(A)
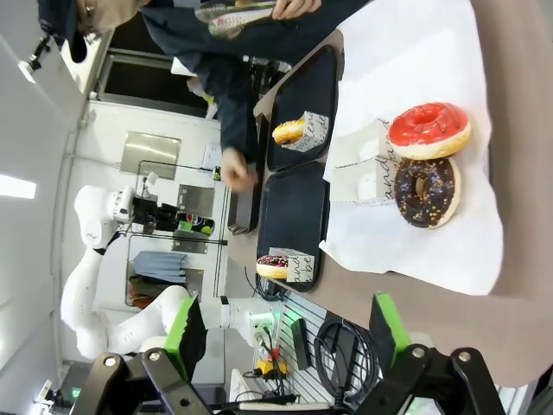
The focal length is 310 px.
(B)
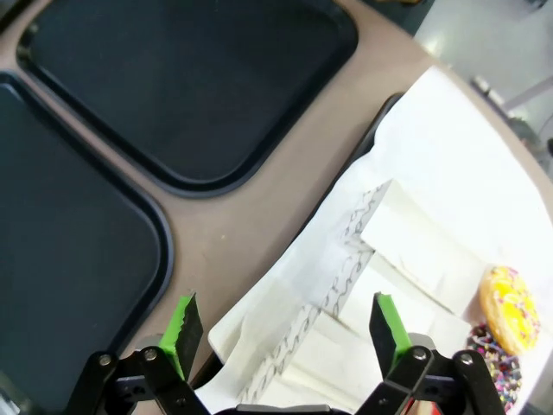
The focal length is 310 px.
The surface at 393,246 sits 0.22 m from the camera.
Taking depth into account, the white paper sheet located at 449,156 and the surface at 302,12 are 0.20 m apart.
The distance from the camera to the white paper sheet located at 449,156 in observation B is 0.25 m.
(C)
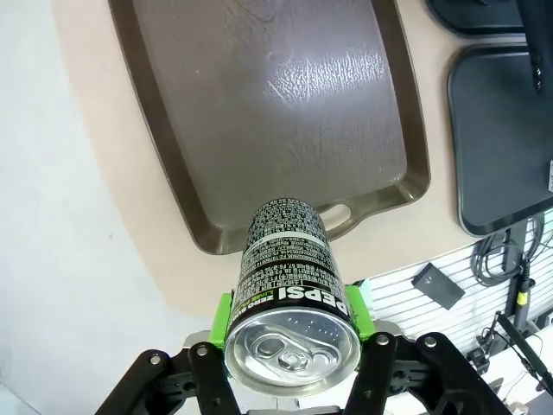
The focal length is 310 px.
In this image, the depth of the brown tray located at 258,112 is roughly 0.32 m.
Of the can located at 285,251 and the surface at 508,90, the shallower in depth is the can located at 285,251.
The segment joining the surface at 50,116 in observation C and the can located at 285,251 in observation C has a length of 0.36 m.
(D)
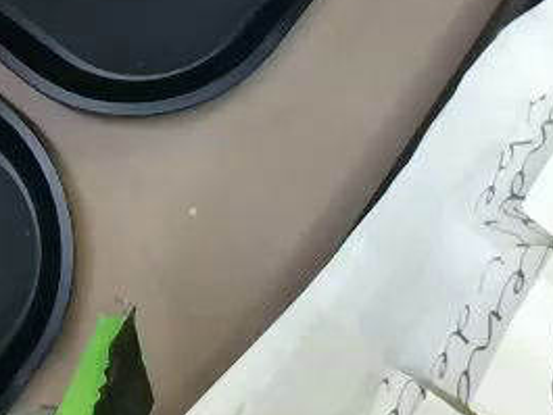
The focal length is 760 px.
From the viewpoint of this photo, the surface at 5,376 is 0.25 m away.
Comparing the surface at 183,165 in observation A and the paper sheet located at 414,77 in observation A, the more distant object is the surface at 183,165 in observation A.
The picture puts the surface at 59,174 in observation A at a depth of 3.33 m.
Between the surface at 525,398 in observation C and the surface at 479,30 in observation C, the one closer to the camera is the surface at 479,30 in observation C.
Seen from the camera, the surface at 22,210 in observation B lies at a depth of 0.25 m.
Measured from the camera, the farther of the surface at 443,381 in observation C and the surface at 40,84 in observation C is the surface at 40,84 in observation C.
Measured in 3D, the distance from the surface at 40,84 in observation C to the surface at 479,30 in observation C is 0.55 m.
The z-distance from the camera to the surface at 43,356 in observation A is 2.97 m.
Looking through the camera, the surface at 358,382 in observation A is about 0.61 m away.
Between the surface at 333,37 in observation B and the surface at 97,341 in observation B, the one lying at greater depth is the surface at 333,37 in observation B.
